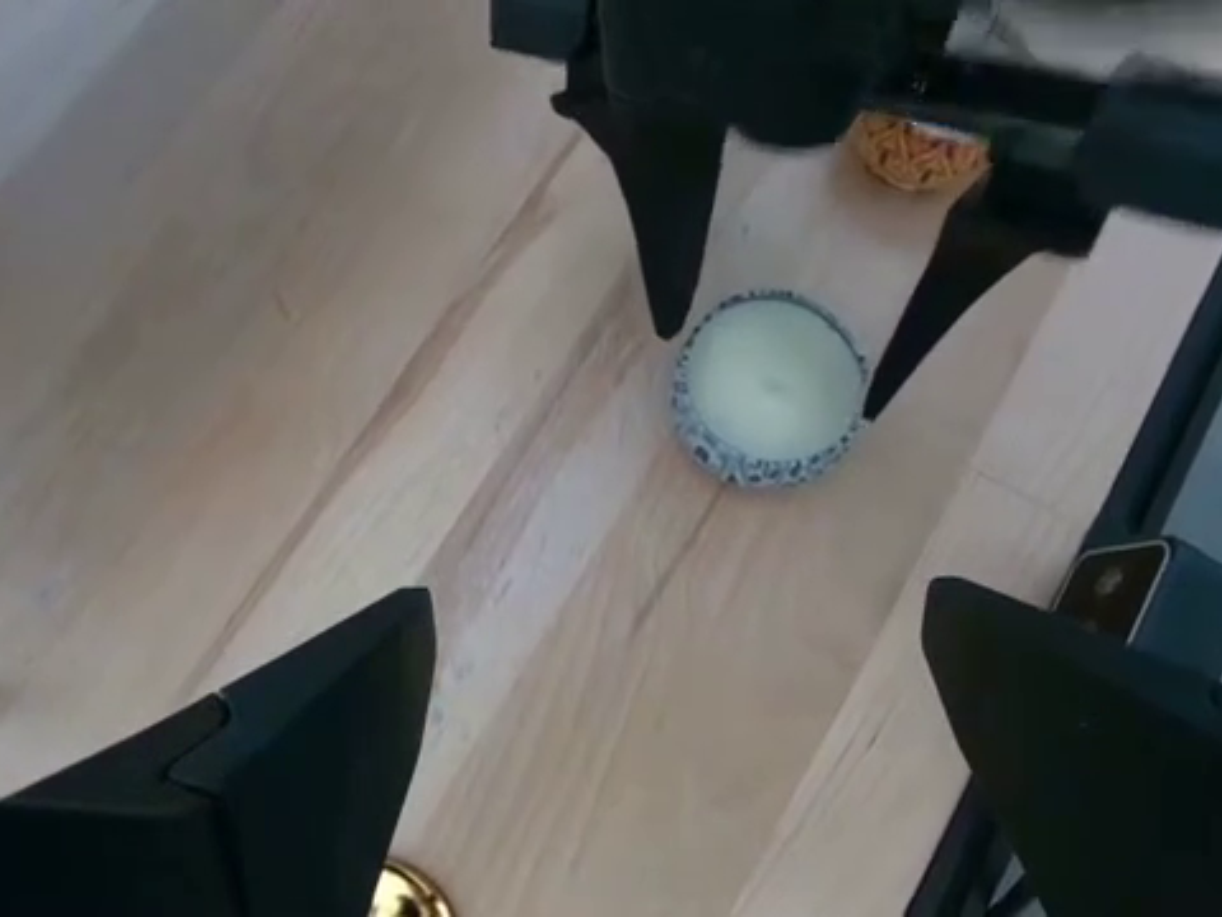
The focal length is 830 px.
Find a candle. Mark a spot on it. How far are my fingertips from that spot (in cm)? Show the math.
Where the fingertips would meet: at (674, 611), depth ≈ 11.0 cm
Candle: at (770, 368), depth ≈ 26.6 cm
Forward = object depth - fingertip depth = 26.6 - 11.0 = 15.6 cm
Right of the fingertips ≈ 4.5 cm
Down from the fingertips ≈ -5.1 cm
Distance = √(forward² + right² + down²) = √(15.6² + 4.5² + (-5.1)²) = 17.0 cm
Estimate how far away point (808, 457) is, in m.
0.261
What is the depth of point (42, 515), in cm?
29.0
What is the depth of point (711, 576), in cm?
27.6
